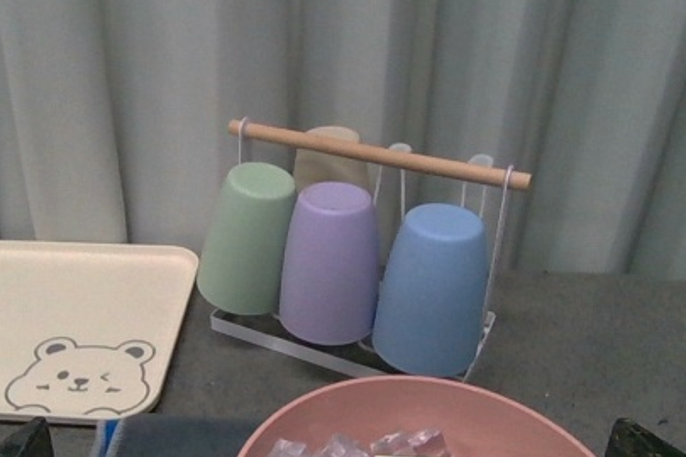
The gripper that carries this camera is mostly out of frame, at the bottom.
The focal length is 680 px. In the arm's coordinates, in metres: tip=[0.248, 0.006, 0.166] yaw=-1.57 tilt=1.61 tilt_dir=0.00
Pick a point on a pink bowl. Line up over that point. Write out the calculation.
Pink bowl: pixel (485, 425)
Going straight down, the gripper lands: below the picture
Error right in the picture ≈ 0.117 m
Error up in the picture ≈ 0.231 m
Picture right, in the arm's axes = (cos(yaw), sin(yaw)) = (cos(-1.57), sin(-1.57)) = (0.001, -1.000)
Picture up, in the arm's axes = (-sin(yaw), cos(yaw)) = (1.000, 0.001)
Move = error right * picture right + error up * picture up = 0.117 * (0.001, -1.000) + 0.231 * (1.000, 0.001) = (0.231, -0.117) m
New position = tip + move = (0.248, 0.006) + (0.231, -0.117) = (0.479, -0.111) m
Length of the move = sqrt(0.231^2 + (-0.117)^2) = 0.259 m
Lined up to begin with (within 0.02 m)? 0.259 >= 0.02, so no
